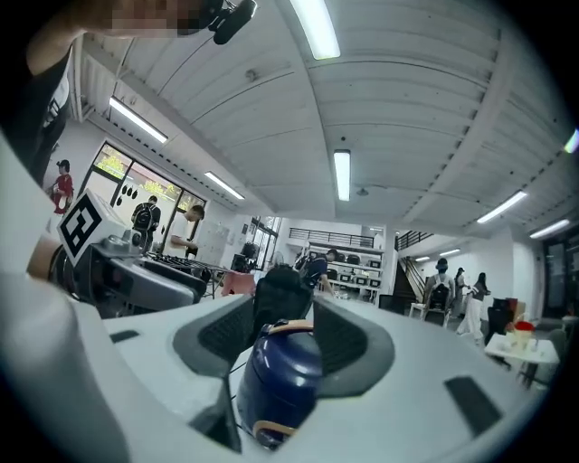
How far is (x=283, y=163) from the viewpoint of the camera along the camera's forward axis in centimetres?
220.9

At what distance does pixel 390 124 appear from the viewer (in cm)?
106.7

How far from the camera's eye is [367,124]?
118.6 centimetres

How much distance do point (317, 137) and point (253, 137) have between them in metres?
0.940

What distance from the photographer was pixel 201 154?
2.129 metres

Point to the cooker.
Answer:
(285, 384)

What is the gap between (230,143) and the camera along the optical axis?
1945mm

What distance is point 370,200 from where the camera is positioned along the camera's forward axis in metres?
2.601

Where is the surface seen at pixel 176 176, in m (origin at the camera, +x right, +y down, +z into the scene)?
(-2.788, -1.388, 2.939)

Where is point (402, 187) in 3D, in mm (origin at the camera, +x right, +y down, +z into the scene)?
(2120, -745, 1923)

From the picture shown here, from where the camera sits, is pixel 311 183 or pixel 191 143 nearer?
pixel 191 143

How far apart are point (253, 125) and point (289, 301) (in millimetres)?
2112

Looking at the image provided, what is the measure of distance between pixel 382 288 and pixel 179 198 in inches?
220.42

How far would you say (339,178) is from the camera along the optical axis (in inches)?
69.84

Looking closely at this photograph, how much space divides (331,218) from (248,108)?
10.291ft

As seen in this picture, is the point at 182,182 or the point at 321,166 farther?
the point at 182,182

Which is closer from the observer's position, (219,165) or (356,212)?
(219,165)

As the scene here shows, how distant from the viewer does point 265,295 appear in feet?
3.819
